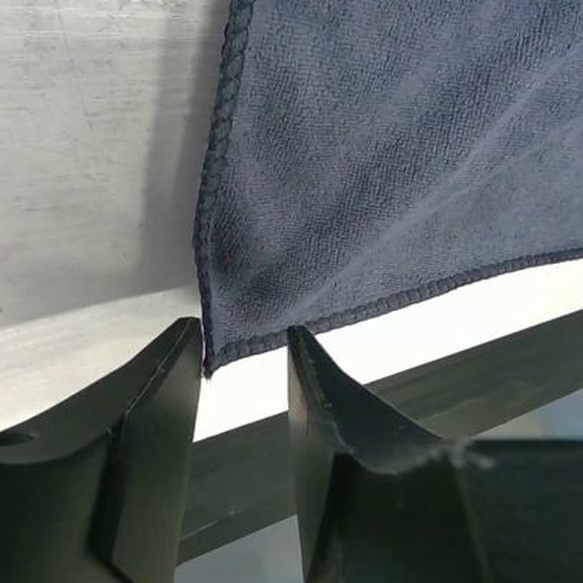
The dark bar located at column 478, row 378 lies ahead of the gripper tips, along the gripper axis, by 0.08 m.
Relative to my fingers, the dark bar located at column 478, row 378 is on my right.
